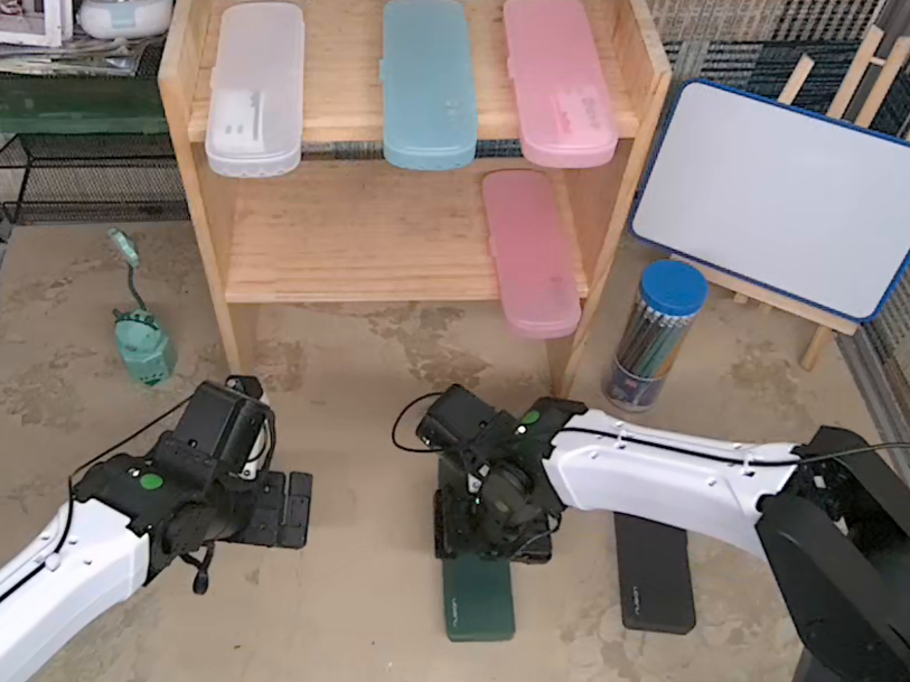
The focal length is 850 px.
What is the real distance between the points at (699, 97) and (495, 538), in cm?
55.9
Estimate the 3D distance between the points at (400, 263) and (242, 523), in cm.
31.7
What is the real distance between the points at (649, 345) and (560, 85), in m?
0.355
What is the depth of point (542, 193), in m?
0.933
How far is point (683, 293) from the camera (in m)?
0.878
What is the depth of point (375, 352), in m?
1.084
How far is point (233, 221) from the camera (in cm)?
93.1
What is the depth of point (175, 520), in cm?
58.5
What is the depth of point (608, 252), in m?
0.816
